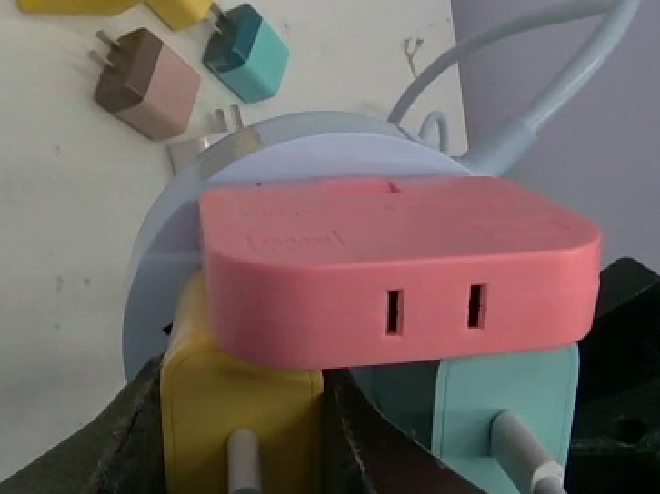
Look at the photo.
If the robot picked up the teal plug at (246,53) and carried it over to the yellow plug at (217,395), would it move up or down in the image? down
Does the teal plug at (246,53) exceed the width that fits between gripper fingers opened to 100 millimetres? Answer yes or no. no
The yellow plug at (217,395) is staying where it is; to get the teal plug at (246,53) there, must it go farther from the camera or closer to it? closer
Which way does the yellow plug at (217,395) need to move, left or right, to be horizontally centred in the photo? right
